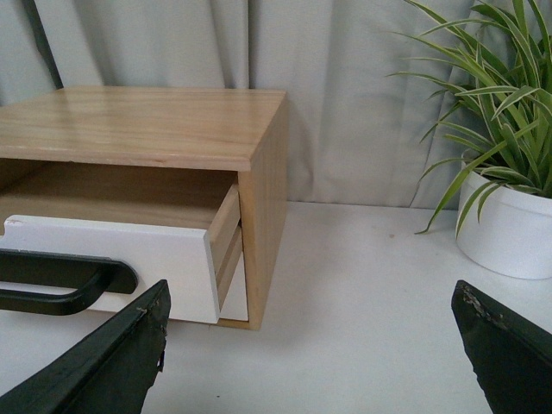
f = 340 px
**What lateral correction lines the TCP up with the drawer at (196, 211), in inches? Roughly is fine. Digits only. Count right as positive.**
-4

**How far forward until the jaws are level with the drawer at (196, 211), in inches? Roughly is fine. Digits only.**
9

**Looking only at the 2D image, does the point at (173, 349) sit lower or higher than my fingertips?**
lower

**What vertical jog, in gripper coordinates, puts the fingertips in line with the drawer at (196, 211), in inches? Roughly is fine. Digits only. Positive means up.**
-4

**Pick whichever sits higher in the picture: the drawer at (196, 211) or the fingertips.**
the drawer at (196, 211)

